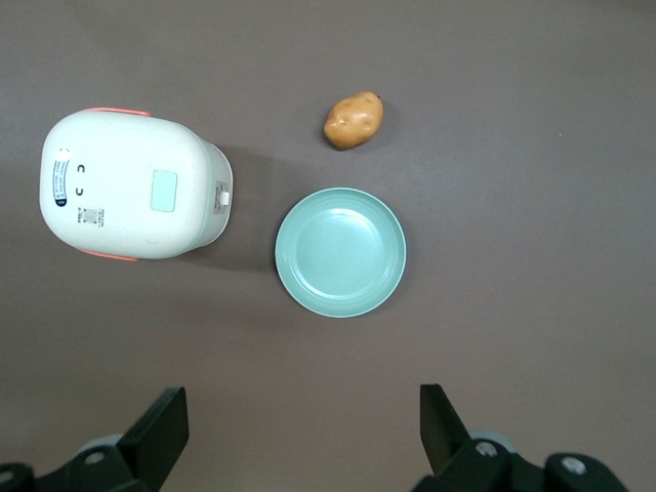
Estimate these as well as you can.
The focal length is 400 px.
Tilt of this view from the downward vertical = 5 degrees
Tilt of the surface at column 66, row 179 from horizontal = 1 degree
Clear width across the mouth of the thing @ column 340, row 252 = 185 mm
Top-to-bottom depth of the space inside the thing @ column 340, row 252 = 15 mm
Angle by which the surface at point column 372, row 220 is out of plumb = 74 degrees
